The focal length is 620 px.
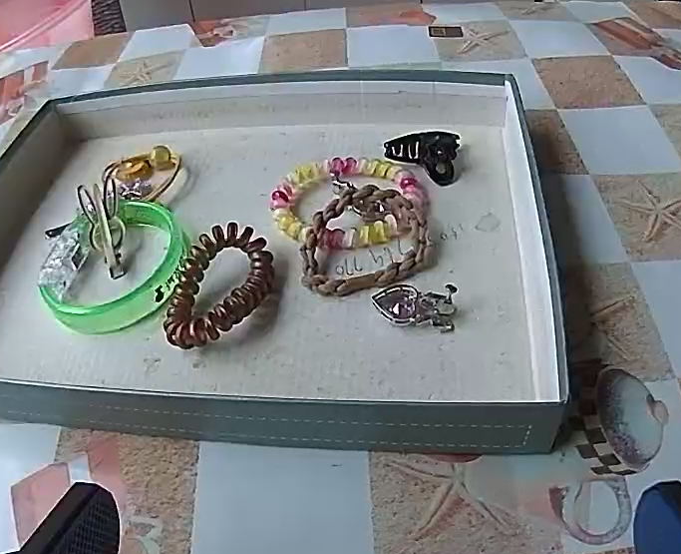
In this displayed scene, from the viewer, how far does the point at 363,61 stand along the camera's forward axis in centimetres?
41.3

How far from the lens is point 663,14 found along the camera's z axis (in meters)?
0.463

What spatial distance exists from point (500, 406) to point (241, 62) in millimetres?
340

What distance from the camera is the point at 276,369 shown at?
240 millimetres

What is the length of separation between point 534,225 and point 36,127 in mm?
302

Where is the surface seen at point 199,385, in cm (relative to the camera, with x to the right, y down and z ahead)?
(-5.7, 4.3, 23.9)

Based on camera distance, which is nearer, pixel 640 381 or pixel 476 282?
pixel 640 381

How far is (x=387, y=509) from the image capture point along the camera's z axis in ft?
0.658

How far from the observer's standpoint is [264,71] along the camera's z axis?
0.418 metres

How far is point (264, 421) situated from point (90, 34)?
41.57 inches

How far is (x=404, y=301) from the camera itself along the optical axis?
0.250 metres

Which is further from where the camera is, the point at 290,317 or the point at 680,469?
the point at 290,317

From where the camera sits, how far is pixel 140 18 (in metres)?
1.442

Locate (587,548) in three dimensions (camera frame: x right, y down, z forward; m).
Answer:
(0.083, 0.092, 0.181)

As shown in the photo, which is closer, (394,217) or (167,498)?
(167,498)

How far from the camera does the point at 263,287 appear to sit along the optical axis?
259 mm

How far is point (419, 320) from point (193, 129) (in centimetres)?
20.6

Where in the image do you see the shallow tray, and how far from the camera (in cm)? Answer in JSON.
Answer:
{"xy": [232, 407], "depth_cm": 19.9}
